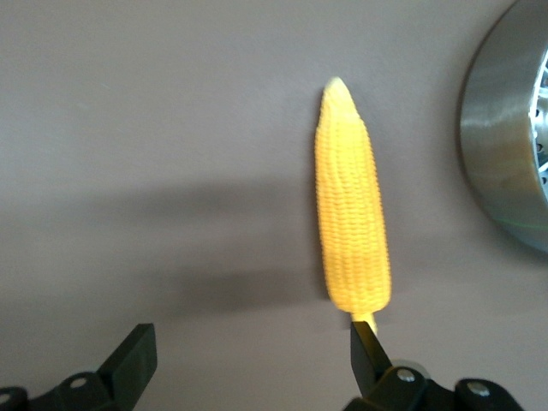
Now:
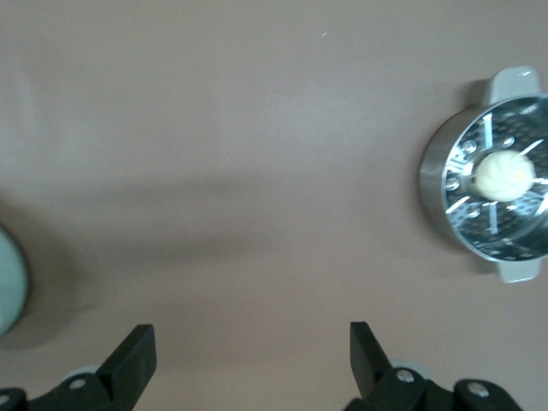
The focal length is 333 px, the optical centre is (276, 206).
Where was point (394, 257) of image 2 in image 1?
[417, 281]
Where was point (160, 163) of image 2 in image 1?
out of view
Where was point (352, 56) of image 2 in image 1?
out of view
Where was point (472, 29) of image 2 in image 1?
out of view
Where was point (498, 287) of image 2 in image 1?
out of view
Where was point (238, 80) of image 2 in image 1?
out of view
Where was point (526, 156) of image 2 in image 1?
out of view
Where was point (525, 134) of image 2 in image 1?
out of view
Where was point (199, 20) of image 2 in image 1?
out of view
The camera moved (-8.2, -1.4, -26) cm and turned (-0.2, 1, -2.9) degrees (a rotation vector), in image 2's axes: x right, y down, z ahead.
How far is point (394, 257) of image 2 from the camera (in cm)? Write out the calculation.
Same point in image 1: (417, 281)
Lens distortion: small
Without the rotation = (417, 281) rotated by (0.2, -1, 2.9) degrees = (406, 286)
Parallax in y = 286 - 257 = 29 px
Pixels from centre = 286 - 206 = 80 px
Depth = (focal length × move down - pixels from centre × move ahead) / parallax = (333 × (-1.4) - 80 × (-26)) / 29 = (-466.2 - (-2080)) / 29 = 1613.8 / 29 = 55.6 cm
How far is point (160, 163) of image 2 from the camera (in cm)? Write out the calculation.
Same point in image 1: out of view, so can't triangulate
Estimated depth ≈ 51.4 cm
